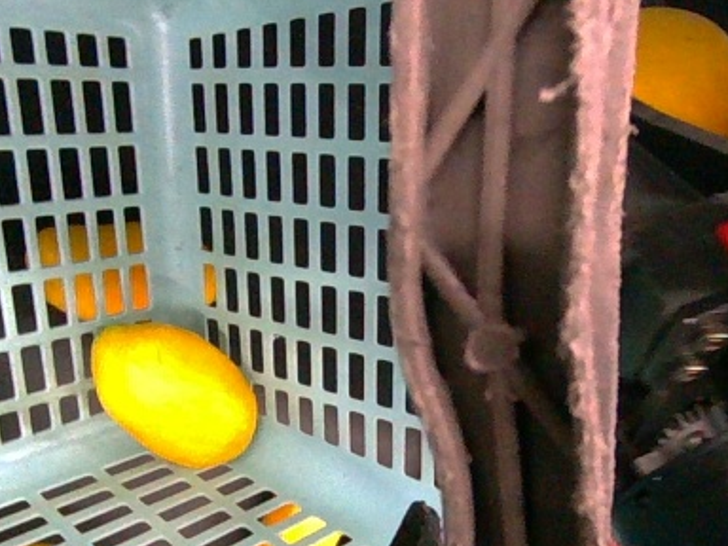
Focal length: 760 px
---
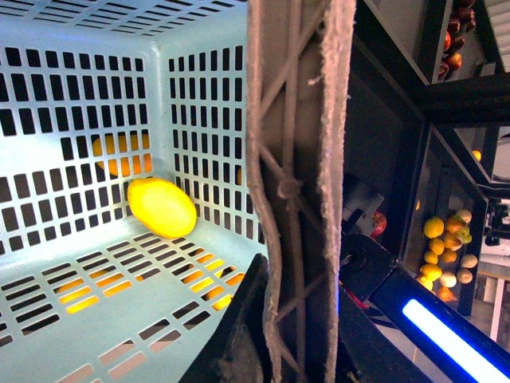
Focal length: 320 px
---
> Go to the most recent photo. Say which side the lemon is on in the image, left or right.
left
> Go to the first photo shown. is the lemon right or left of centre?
left
